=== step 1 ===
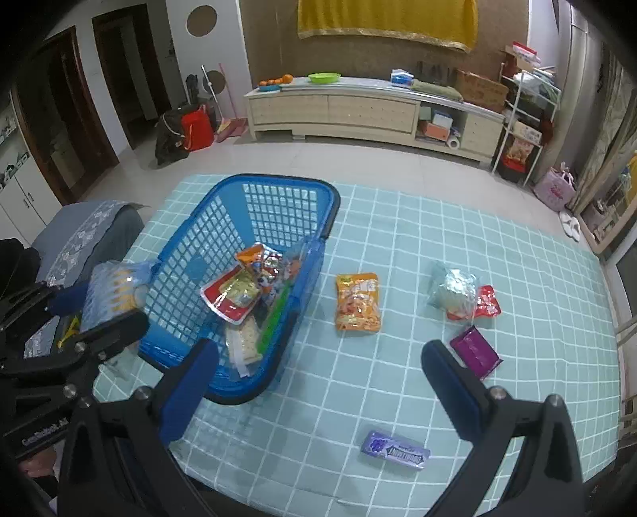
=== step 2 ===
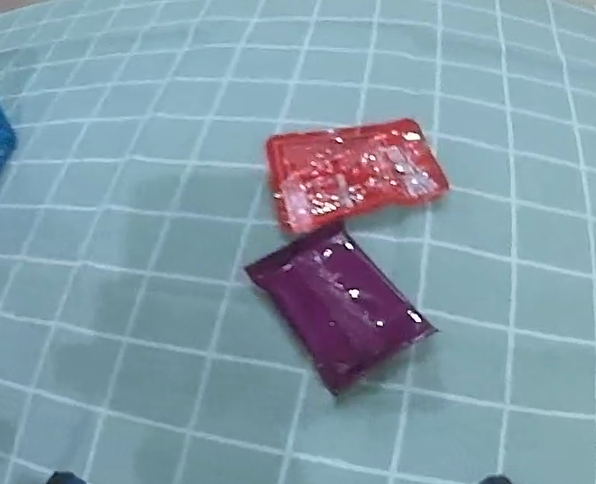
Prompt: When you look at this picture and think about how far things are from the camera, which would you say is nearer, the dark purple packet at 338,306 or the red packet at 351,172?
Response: The dark purple packet, it seems.

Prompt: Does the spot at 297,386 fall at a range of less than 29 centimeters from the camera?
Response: Yes

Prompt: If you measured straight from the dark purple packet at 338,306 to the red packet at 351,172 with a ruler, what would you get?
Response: Approximately 7.7 centimeters.

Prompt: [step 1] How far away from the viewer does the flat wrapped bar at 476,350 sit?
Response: It's about 26.4 centimeters away.

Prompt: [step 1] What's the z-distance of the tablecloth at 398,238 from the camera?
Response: 39.8 centimeters or so.

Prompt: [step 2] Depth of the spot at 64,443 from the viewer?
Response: Roughly 21.3 centimeters from the viewpoint.

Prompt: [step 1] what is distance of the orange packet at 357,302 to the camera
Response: Estimated at 32.2 centimeters.

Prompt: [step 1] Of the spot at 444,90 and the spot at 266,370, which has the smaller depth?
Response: The spot at 266,370, it seems.

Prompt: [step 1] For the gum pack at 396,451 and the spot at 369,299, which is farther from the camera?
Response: Probably the spot at 369,299.

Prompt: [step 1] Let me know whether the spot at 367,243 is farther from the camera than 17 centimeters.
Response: Yes

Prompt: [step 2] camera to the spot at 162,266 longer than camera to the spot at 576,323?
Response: Yes

